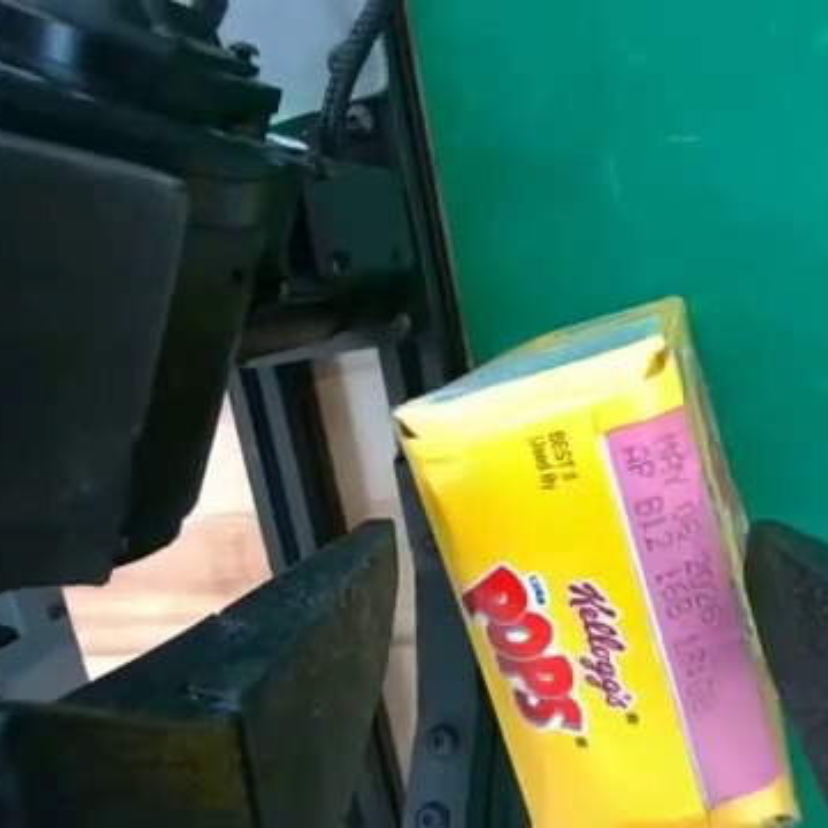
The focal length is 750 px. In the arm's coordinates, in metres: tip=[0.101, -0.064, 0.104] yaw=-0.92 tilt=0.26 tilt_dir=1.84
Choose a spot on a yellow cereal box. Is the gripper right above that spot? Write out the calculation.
Yellow cereal box: at (615, 599)
Where the gripper would land: (574, 551)
Error right in the picture: about 0.008 m
Error up in the picture: about -0.001 m
Picture right, in the arm's axes = (cos(yaw), sin(yaw)) = (cos(-0.92), sin(-0.92)) = (0.606, -0.796)
Picture up, in the arm's axes = (-sin(yaw), cos(yaw)) = (0.796, 0.606)
Move = error right * picture right + error up * picture up = 0.008 * (0.606, -0.796) + (-0.001) * (0.796, 0.606) = (0.004, -0.007) m
Target = tip + move = (0.101, -0.064) + (0.004, -0.007) = (0.105, -0.071) m
Length of the move = sqrt(0.004^2 + (-0.007)^2) = 0.008 m
Lined up (within 0.02 m)? 0.008 < 0.02, so yes
